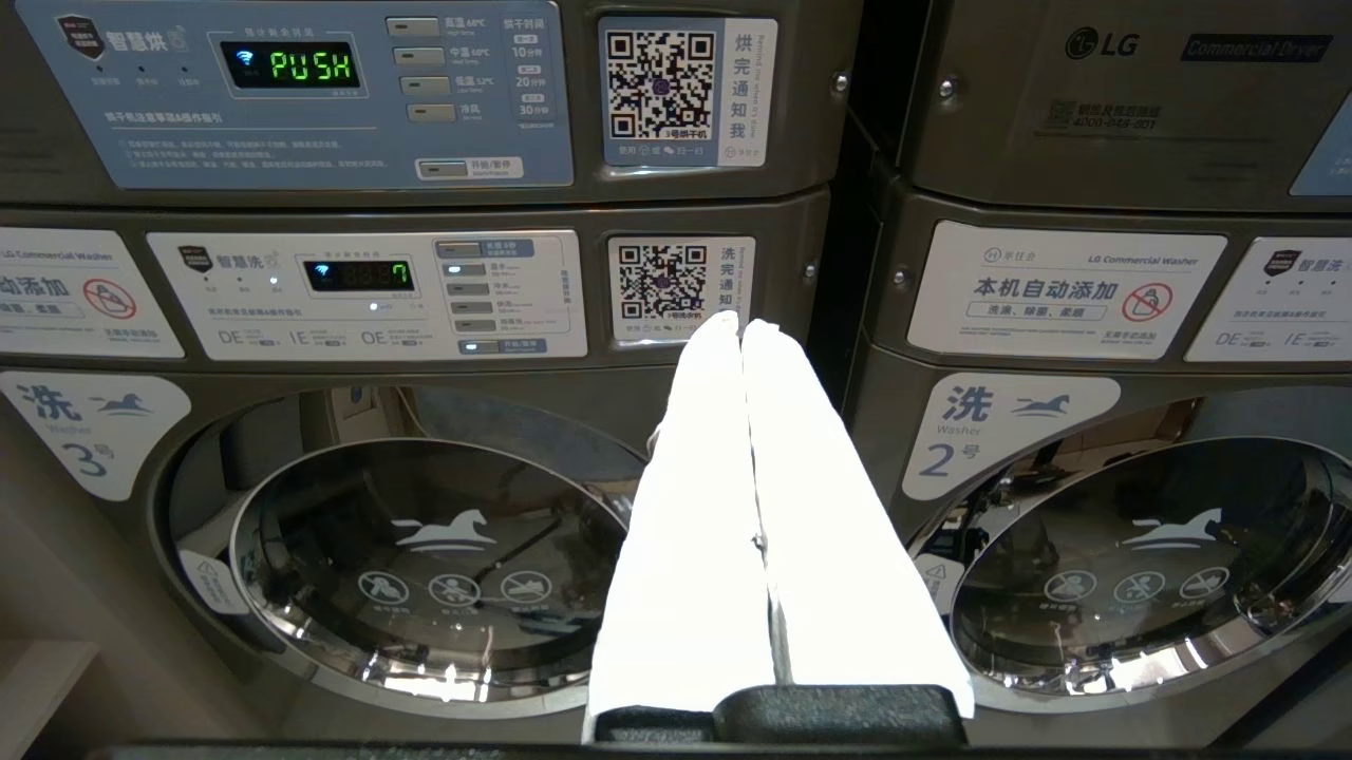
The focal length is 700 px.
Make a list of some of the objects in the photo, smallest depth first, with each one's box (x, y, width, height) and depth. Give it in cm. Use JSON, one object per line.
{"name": "gray washing machine", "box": [0, 0, 859, 742], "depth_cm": 49.5}
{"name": "gray washing machine", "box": [844, 0, 508, 746], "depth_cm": 55.1}

